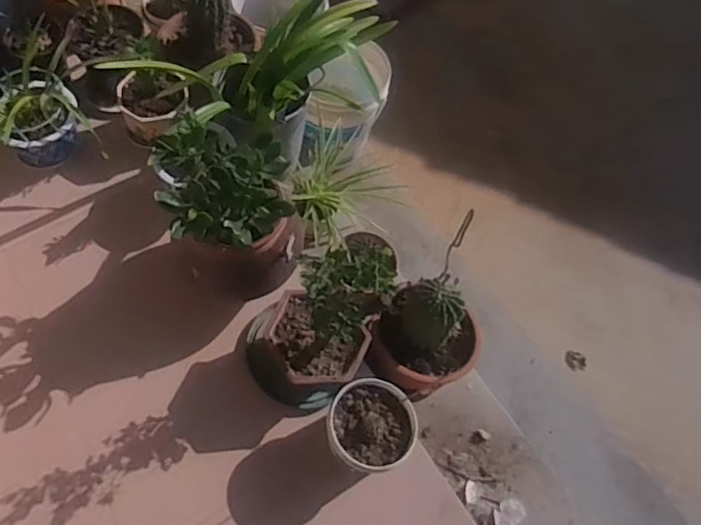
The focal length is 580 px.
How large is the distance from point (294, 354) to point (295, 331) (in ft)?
0.151

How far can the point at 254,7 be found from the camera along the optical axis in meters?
1.827

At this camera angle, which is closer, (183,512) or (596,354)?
(183,512)

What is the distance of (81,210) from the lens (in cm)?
137.9

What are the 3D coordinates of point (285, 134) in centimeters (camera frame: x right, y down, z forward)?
(-16.9, -32.7, 144.8)

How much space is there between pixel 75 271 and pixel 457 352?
89.0 cm

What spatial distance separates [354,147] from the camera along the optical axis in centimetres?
181.0

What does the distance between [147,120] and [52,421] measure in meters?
0.724

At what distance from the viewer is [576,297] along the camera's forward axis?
1.933 meters

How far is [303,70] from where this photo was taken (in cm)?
141.8

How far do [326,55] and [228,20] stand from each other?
13.37 inches

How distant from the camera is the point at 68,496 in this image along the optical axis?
111.4 cm

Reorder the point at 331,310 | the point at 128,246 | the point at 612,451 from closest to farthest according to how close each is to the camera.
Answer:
the point at 331,310
the point at 128,246
the point at 612,451

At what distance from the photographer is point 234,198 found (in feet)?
3.402

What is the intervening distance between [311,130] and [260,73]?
286 mm

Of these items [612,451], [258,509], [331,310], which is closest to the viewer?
[331,310]

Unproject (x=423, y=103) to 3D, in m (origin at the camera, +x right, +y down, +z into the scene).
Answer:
(0.264, -0.600, 2.209)

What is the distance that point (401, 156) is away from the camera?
78.52 inches

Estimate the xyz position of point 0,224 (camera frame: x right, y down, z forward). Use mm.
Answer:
(-869, -93, 1326)

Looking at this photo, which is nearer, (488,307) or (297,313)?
(297,313)

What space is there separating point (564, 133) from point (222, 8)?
1.179m

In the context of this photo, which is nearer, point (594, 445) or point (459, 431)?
point (459, 431)

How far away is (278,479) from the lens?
1.190 m
